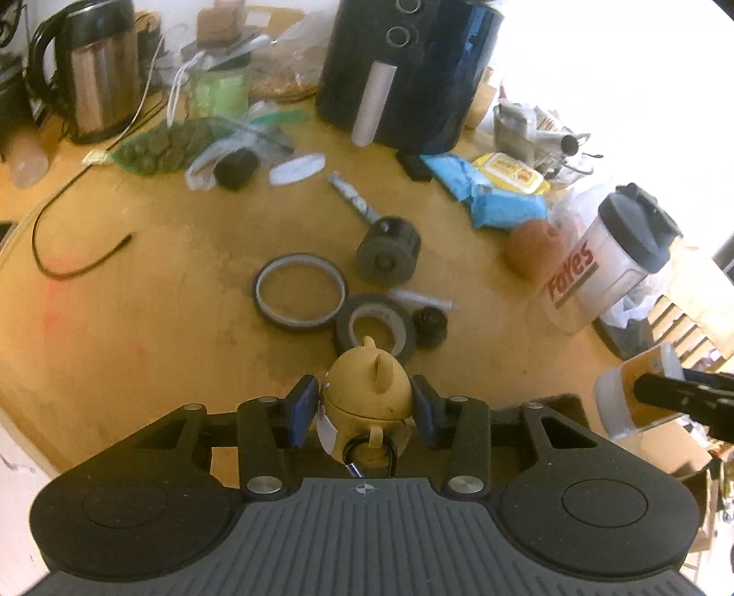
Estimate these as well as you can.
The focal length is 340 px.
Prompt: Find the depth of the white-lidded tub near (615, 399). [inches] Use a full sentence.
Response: The camera sees the white-lidded tub near (615, 399) at a depth of 6.6 inches.

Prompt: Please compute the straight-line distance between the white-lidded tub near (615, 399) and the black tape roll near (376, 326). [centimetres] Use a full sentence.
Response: Taking depth into account, the white-lidded tub near (615, 399) and the black tape roll near (376, 326) are 21.4 centimetres apart.

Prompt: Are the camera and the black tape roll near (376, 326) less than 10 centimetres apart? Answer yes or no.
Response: no

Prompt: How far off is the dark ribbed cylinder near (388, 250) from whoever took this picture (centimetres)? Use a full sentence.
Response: The camera is separated from the dark ribbed cylinder near (388, 250) by 31.2 centimetres.

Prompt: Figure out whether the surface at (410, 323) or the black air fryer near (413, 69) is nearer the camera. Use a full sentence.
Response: Comparing the black air fryer near (413, 69) and the surface at (410, 323), the smaller distance from the camera belongs to the surface at (410, 323).

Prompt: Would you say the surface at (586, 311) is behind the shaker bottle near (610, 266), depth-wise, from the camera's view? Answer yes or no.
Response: yes

